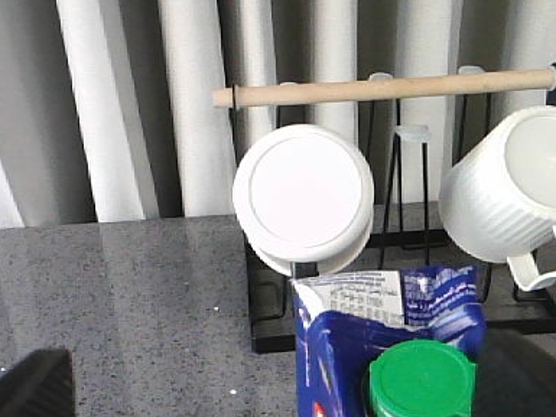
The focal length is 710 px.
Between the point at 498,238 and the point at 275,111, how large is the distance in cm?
22.3

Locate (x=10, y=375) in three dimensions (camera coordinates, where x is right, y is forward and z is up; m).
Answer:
(-0.035, 0.095, -0.022)

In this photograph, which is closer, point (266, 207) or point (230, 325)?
point (266, 207)

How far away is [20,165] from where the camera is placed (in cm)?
65.0

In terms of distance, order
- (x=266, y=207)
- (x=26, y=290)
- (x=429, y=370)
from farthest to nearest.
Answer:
(x=26, y=290) → (x=266, y=207) → (x=429, y=370)

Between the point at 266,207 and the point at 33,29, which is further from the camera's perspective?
the point at 33,29

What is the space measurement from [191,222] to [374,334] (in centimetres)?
46.1

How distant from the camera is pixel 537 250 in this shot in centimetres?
52.5

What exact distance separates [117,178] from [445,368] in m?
0.50

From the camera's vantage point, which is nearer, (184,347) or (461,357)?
(461,357)

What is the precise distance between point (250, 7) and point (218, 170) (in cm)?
15.4

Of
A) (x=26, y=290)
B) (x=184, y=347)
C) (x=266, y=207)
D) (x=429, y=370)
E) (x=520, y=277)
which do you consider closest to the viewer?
(x=429, y=370)

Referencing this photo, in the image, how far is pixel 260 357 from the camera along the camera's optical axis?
1.654ft

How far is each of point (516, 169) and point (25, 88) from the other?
42.5 cm

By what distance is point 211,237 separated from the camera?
2.133ft

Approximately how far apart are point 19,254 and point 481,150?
1.362 feet

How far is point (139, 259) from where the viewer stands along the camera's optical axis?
62.3 centimetres

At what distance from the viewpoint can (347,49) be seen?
23.83 inches

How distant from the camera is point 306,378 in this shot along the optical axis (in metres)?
0.24

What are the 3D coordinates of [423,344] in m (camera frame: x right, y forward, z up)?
(0.045, 0.217, -0.042)

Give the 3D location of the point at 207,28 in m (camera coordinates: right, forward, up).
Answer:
(-0.060, 0.599, 0.152)

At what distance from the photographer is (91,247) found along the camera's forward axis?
646 mm

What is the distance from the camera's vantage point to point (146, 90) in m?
0.64
